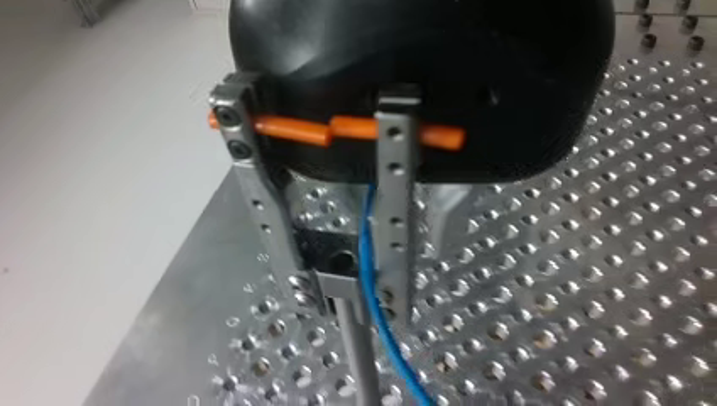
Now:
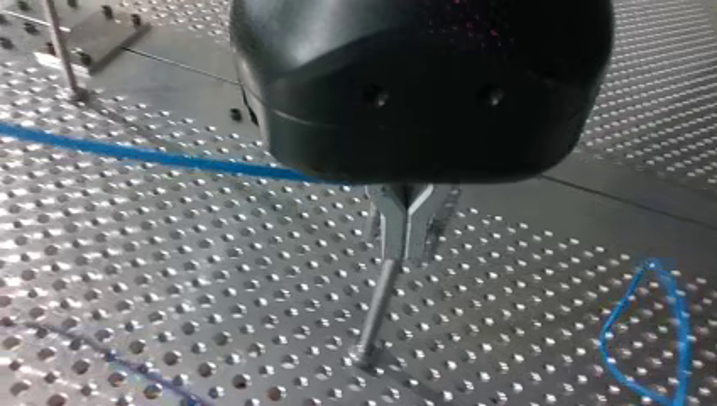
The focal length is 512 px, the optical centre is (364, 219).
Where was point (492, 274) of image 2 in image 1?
out of view
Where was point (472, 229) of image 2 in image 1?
out of view
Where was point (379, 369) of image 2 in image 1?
out of view
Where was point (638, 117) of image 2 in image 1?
out of view
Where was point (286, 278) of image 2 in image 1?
out of view
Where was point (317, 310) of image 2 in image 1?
out of view
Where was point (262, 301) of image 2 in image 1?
out of view
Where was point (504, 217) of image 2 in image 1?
out of view
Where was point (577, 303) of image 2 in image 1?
out of view
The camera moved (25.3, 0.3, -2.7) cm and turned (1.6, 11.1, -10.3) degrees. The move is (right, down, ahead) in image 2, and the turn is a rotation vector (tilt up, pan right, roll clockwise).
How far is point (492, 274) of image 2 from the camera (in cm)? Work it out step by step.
In image 1: out of view, so can't triangulate
Depth by eye ~ 36.7 cm
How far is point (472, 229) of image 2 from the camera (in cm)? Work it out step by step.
In image 1: out of view, so can't triangulate
Depth by eye ~ 39.6 cm
